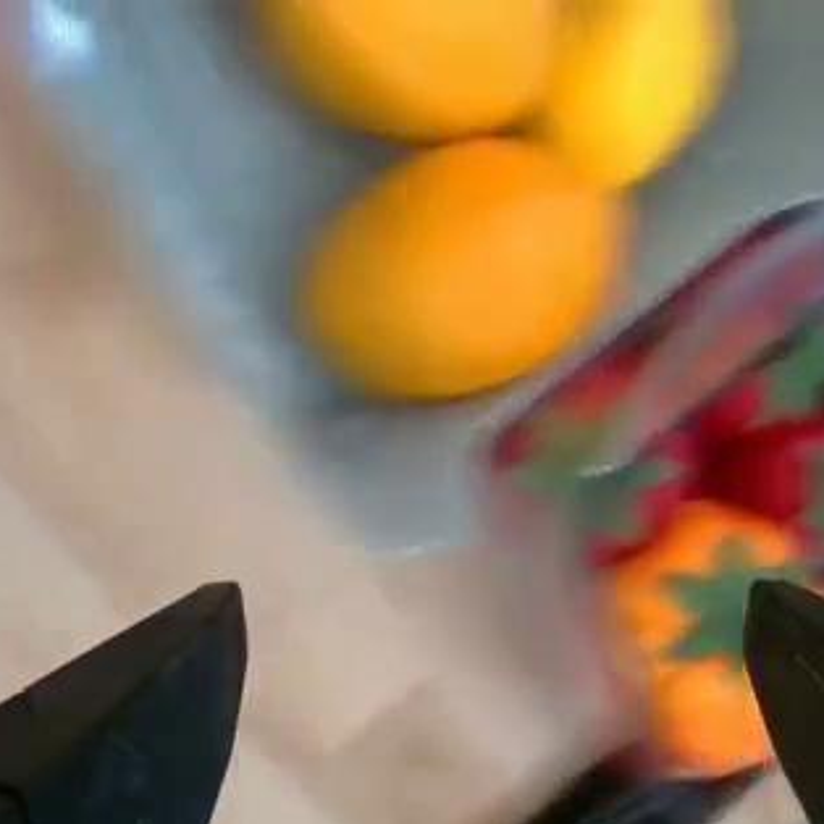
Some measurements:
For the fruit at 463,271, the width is 78 millimetres.
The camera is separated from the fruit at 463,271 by 204 millimetres.
